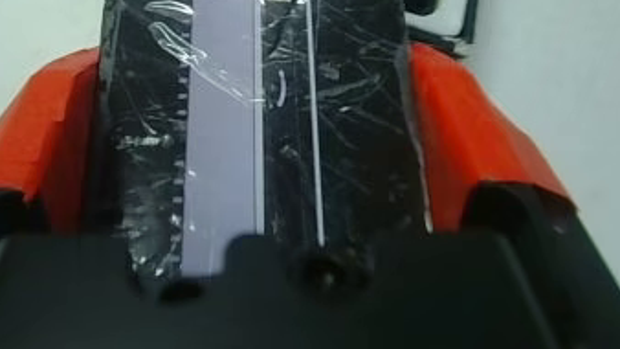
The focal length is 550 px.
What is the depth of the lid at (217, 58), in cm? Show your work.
Physical span ≈ 6.2 cm
Opposite edges: (101, 72), (405, 38)
Apparent span = √((405 - 101)² + (72 - 38)²) = 306 px
Distance = focal length × physical span / apparent span = 550 × 6.2 / 306 = 11.1 cm
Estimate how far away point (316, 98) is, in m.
0.107
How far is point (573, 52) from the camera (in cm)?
17.3
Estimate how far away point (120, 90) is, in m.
0.110
